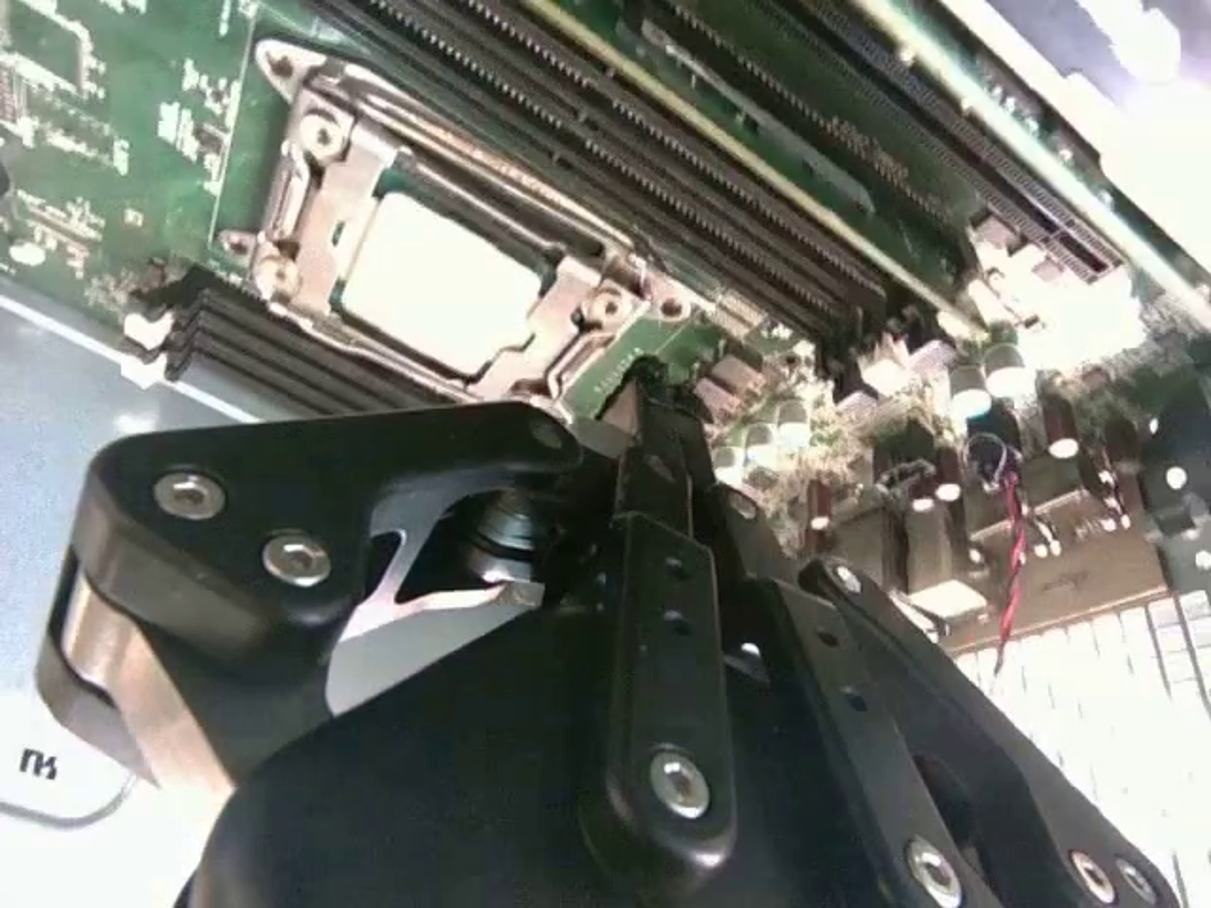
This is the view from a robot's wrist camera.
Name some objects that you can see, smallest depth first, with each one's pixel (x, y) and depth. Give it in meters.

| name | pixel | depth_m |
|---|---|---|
| green RAM module | [933, 44] | 0.057 |
| green motherboard | [822, 169] | 0.122 |
| green RAM module | [733, 72] | 0.129 |

